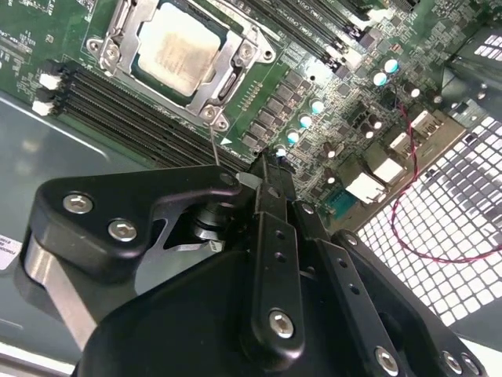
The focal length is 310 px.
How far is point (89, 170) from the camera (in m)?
0.208
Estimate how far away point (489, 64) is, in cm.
16.4
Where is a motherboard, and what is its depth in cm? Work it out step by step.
Location: (307, 80)
Edges: (37, 113), (443, 113)
Span in the image = 443 - 37 = 406 px
Actual span ~ 26.4 cm
Distance = focal length * actual span / span in the image = 310 * 26.4 / 406 = 20.2 cm
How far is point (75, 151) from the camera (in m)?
0.213
